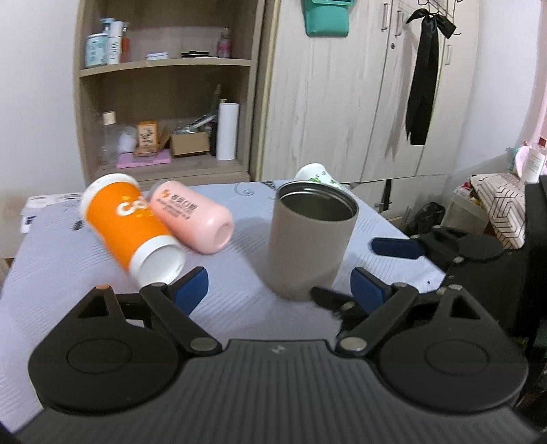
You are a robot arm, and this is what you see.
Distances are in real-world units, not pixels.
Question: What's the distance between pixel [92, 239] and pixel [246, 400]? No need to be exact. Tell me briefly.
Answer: Straight-line distance, pixel [92, 239] to pixel [246, 400]: 33 cm.

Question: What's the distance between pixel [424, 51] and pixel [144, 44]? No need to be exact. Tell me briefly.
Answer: Straight-line distance, pixel [424, 51] to pixel [144, 44]: 90 cm.

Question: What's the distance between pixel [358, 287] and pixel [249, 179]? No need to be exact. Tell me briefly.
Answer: Straight-line distance, pixel [358, 287] to pixel [249, 179]: 62 cm.

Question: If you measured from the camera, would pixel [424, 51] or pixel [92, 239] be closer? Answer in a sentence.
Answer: Of pixel [424, 51] and pixel [92, 239], the one in front from the camera's view is pixel [92, 239].

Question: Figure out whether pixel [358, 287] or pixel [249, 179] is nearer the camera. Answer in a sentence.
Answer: Of pixel [249, 179] and pixel [358, 287], the camera is closer to pixel [358, 287].

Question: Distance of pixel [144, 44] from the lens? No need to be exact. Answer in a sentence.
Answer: The distance between the lens and pixel [144, 44] is 63 cm.

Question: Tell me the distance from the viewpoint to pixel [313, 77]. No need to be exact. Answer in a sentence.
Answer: Pixel [313, 77] appears at a camera distance of 60 cm.

